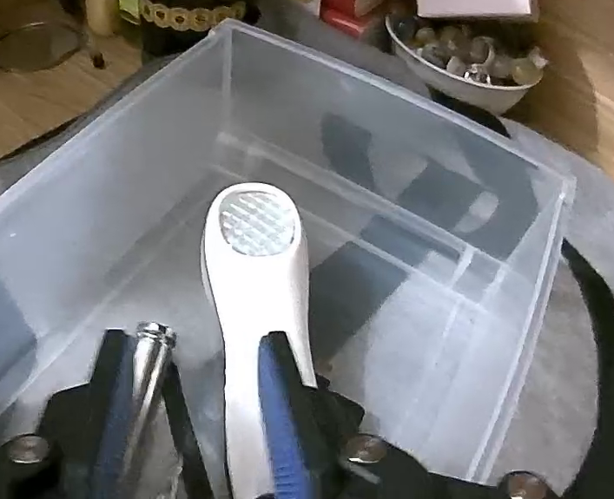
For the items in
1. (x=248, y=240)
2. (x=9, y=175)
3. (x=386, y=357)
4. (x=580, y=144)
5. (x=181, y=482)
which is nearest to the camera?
(x=181, y=482)

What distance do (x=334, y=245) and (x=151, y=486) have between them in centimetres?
13.4

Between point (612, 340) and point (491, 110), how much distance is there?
15.2cm

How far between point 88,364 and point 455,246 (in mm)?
165

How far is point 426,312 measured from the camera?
23.5cm

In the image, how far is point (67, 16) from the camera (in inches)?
14.59

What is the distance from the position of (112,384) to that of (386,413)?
134 millimetres

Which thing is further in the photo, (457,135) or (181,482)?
(457,135)

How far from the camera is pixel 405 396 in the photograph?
0.21 metres

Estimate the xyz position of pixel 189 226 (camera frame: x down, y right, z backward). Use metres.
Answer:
(-0.011, -0.054, -0.243)

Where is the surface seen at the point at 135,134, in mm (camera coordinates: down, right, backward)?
(-43, -64, -190)

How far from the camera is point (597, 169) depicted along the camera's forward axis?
1.033 ft

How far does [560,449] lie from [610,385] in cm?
4.8

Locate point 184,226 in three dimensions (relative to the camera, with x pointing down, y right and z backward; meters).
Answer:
(-0.011, -0.056, -0.243)

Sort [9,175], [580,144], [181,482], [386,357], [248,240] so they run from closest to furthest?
[181,482] < [248,240] < [386,357] < [9,175] < [580,144]

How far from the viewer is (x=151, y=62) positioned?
0.30 m

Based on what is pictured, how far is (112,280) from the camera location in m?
0.22

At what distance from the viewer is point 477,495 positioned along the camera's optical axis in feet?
0.24

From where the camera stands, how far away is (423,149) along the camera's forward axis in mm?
215

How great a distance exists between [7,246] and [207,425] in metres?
0.10

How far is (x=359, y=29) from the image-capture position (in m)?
0.31

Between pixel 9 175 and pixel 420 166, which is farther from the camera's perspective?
pixel 9 175

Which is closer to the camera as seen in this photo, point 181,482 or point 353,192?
point 181,482
